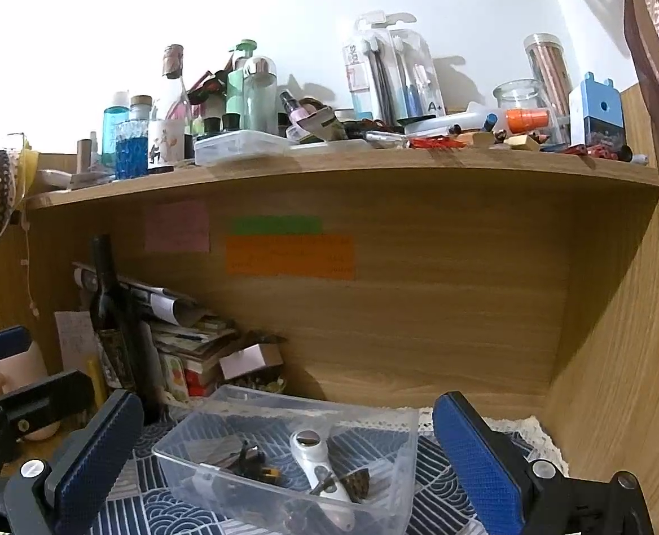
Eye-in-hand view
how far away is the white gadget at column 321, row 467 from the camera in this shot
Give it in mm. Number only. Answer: 334
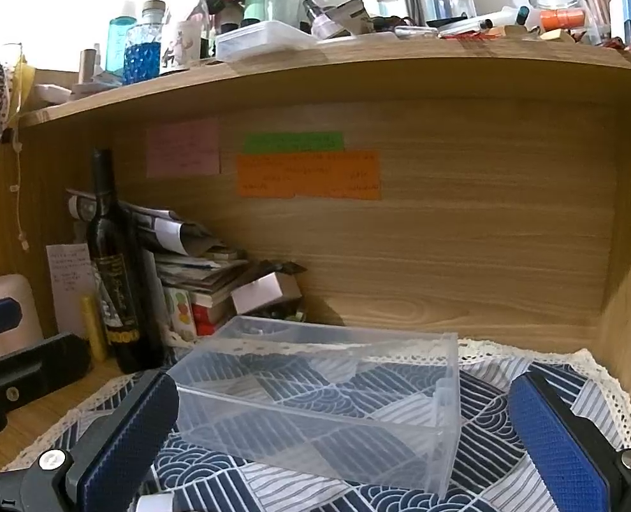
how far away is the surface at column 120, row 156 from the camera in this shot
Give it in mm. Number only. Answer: 610
